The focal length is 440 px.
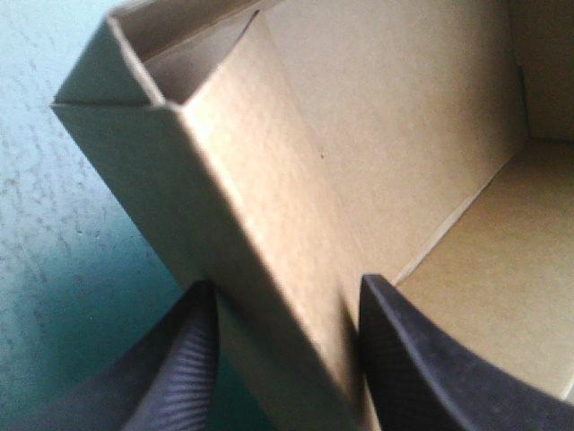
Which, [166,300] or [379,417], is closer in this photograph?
[379,417]

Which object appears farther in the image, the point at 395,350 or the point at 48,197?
the point at 48,197

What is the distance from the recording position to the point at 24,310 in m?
0.243

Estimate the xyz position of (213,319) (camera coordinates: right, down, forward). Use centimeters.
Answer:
(-1.7, 3.0, 10.7)

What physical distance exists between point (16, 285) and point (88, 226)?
0.165ft

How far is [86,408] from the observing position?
2.55 inches

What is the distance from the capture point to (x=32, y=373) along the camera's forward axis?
0.766ft

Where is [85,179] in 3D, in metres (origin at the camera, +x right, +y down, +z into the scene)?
(-0.127, -0.009, 0.287)

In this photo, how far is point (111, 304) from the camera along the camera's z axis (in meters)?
0.267

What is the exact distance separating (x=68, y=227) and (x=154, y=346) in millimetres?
215

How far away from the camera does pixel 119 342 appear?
26.1 centimetres

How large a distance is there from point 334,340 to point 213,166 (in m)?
0.054

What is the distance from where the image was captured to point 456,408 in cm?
6.2

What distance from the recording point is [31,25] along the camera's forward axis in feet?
1.007

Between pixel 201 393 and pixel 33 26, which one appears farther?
pixel 33 26

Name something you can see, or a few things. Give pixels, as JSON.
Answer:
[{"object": "box", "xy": [378, 135]}]

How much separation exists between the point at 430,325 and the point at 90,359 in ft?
0.726

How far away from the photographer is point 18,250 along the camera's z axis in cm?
25.2
